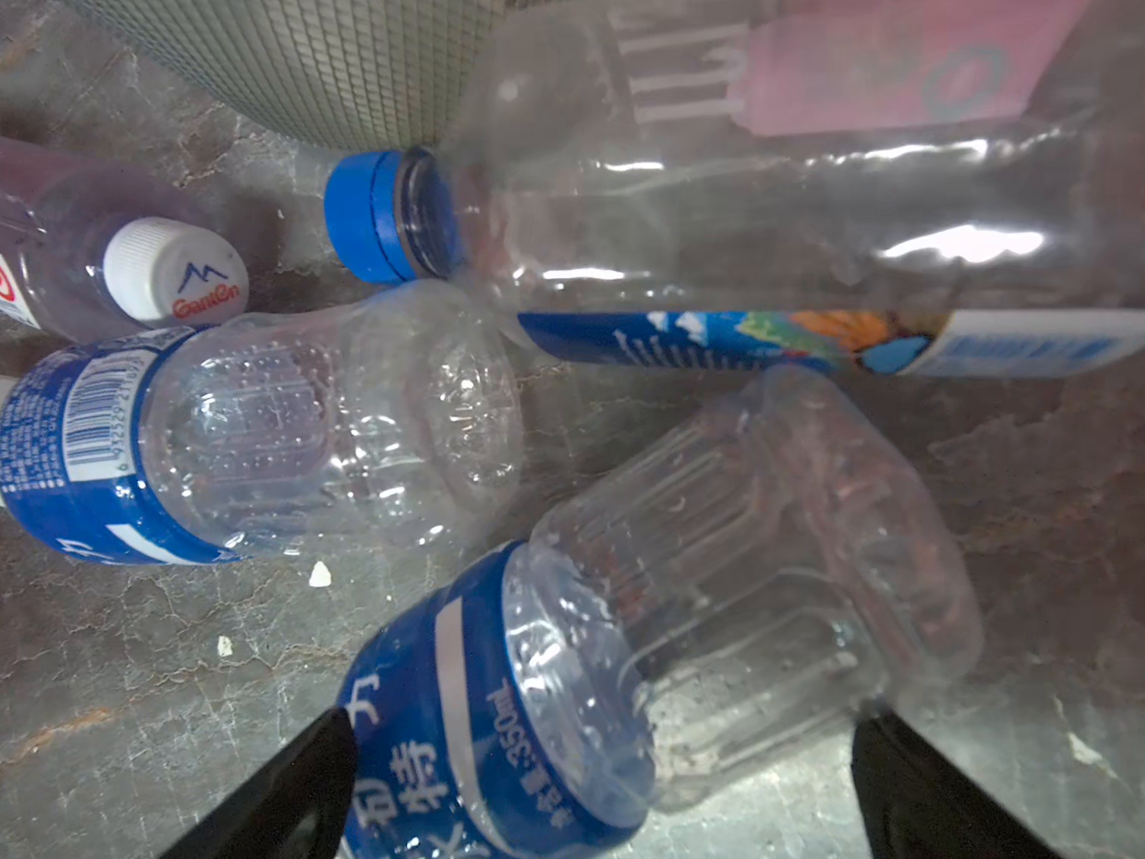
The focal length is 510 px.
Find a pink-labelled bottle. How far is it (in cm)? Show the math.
Location: (67, 241)
Edge pixels: (36, 328), (74, 155)
Apparent size = √((74 − 36)² + (328 − 155)²) = 177 px
Actual size ≈ 5.0 cm
Depth = focal length × actual size / apparent size = 510 × 5.0 / 177 = 14.4 cm
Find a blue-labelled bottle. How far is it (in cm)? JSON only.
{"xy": [740, 593], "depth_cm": 8.6}
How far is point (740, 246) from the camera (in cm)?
8.9
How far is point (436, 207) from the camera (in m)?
0.117
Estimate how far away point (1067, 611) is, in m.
0.122
